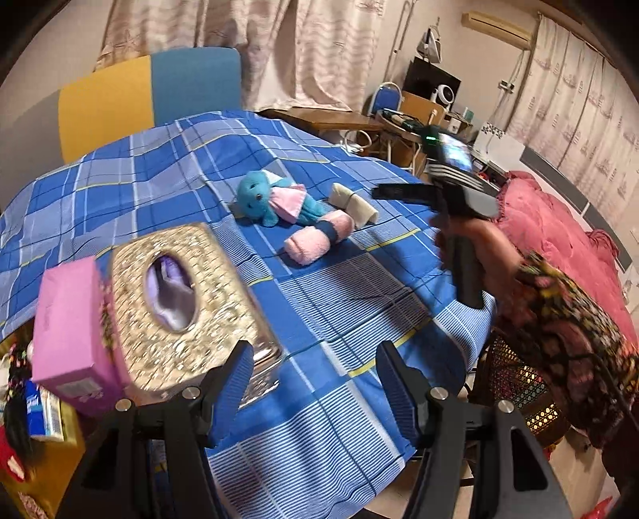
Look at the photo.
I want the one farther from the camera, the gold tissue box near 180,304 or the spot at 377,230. The spot at 377,230.
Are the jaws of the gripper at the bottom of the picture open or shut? Open
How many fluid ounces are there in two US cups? Two US cups hold 16 US fluid ounces.
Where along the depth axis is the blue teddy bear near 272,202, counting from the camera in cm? 38.5 cm.
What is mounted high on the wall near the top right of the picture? An air conditioner
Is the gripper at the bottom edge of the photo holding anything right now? No, there is nothing between its jaws.
